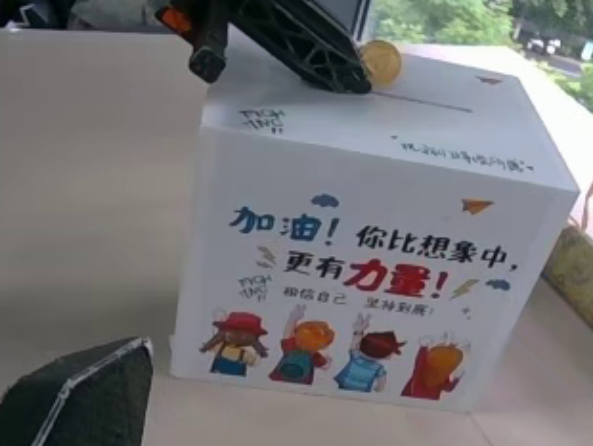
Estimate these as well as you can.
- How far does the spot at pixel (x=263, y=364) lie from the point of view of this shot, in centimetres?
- It's roughly 38.4cm from the lens.
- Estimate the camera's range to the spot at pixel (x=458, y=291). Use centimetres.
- The depth is 36.5cm.
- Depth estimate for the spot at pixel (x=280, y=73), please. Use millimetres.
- Depth: 374mm.
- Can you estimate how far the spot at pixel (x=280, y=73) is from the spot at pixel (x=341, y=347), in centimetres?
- Straight line: 13.9cm.
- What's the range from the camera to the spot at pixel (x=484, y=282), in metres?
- 0.362m.
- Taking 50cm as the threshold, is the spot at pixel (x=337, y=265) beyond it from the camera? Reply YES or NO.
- NO
